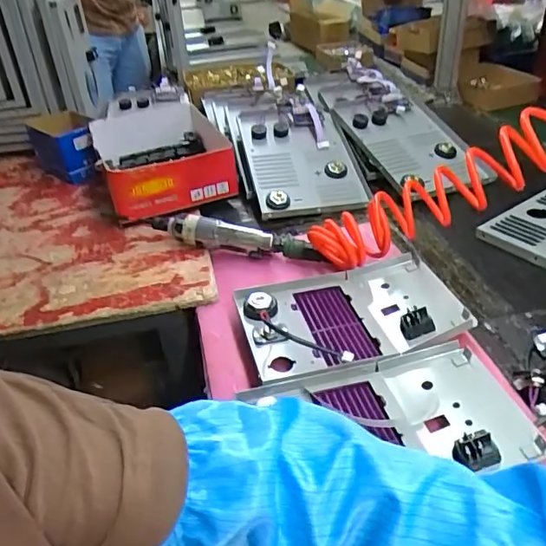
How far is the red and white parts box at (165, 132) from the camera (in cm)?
89.8
